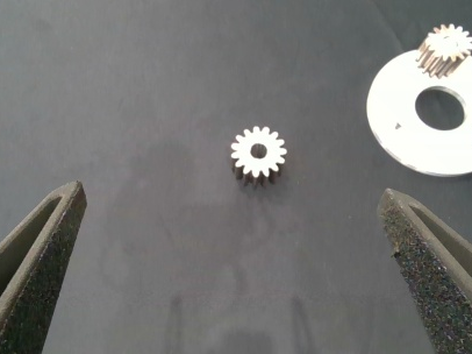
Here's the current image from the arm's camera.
Input: Where the small gear at x=259, y=151 is the reference, is the smaller gear at x=448, y=45 right or left of it in the photo?
Output: right
Input: Imagine someone sliding the round silver plate at x=442, y=153 over to the small gear at x=259, y=151. Right or left, in the image?
Output: left
Input: Looking from the round silver plate at x=442, y=153 in the image, is the smaller gear at x=448, y=45 up or down?
Output: up
Input: Is the width of the small gear at x=259, y=151 under 8.6 centimeters? (yes/no)
Output: yes
